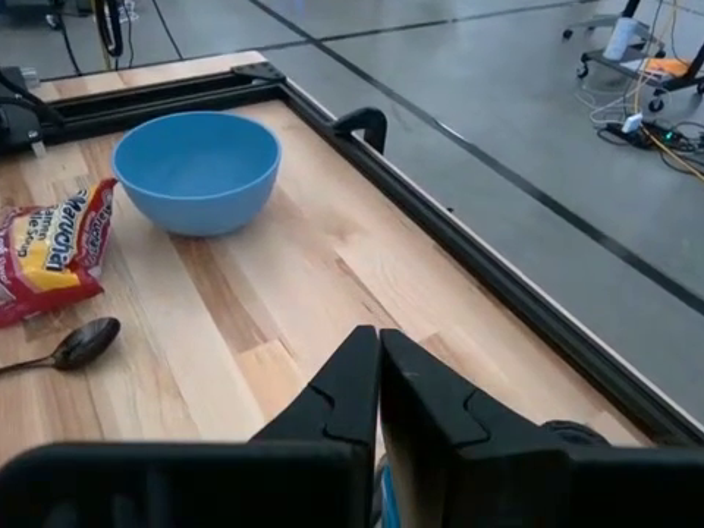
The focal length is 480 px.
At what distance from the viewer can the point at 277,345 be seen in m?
0.37

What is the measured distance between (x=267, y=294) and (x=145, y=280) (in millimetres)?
107

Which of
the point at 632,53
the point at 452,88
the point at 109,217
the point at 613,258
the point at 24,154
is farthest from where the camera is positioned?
the point at 632,53

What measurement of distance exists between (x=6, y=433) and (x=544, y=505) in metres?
0.37

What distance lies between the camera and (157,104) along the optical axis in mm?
611

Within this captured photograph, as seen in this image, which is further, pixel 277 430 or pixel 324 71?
pixel 324 71

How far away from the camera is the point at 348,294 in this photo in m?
0.42

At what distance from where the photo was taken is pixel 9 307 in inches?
13.74

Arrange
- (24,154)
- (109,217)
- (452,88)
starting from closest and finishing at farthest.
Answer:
1. (109,217)
2. (24,154)
3. (452,88)

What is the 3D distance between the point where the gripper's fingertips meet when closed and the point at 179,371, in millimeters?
279

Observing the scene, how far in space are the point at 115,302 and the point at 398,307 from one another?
237 mm

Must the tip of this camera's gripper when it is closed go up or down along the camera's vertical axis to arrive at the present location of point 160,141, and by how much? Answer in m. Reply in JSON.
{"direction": "up", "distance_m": 0.142}

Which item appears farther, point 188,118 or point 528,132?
point 528,132

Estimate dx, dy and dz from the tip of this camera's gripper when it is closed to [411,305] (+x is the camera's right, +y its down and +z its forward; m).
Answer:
(0.044, 0.017, 0.306)

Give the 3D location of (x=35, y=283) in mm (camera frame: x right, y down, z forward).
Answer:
(-233, 15, 342)

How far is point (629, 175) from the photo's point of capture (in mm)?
2406

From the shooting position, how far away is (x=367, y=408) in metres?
0.07

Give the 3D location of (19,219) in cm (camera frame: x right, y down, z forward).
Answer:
(-26.1, -3.5, 36.4)

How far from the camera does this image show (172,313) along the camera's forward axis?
386 millimetres

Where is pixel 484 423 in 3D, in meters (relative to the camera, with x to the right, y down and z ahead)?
(0.018, 0.021, 0.064)

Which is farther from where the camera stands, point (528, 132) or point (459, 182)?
point (528, 132)

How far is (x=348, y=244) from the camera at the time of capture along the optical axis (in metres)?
0.47

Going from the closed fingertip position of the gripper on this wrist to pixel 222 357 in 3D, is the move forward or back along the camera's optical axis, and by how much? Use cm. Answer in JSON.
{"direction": "forward", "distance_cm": 25.0}

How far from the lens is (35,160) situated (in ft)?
1.71

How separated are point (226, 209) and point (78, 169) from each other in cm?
23.7

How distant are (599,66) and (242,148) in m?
3.69

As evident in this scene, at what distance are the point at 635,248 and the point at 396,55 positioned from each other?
2072 millimetres
